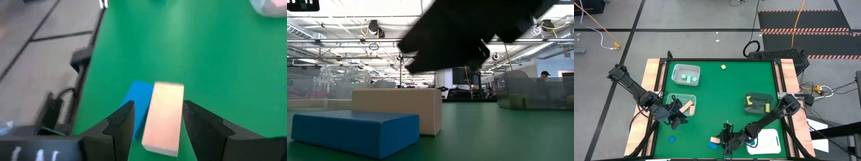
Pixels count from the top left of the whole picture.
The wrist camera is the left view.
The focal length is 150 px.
Prompt: is it lined up with the tan bar at (163, 117) within 0.04 m or not
Reply YES or NO.
Response: YES

Prompt: Report the distance the tan bar at (163, 117) lies ahead of the fingertips along the gripper's heading.
Response: Close to 0.009 m.

